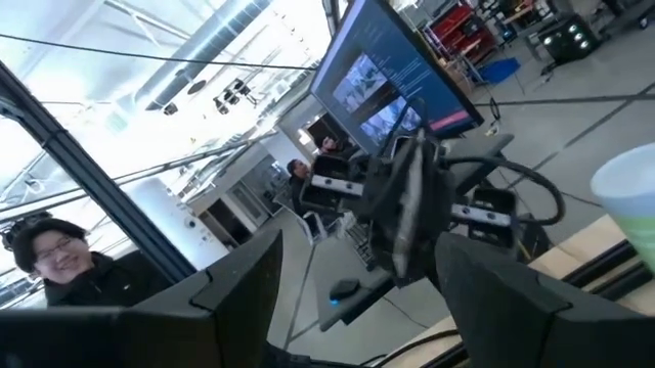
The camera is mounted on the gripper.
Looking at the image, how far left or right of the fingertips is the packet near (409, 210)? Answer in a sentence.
The horizontal offset in the image from the tool tip to the packet near (409, 210) is 5.2 cm right.
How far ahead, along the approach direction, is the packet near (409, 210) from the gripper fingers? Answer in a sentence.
Looking down the gripper's axis, the fingertips are behind the packet near (409, 210) by 13.7 cm.
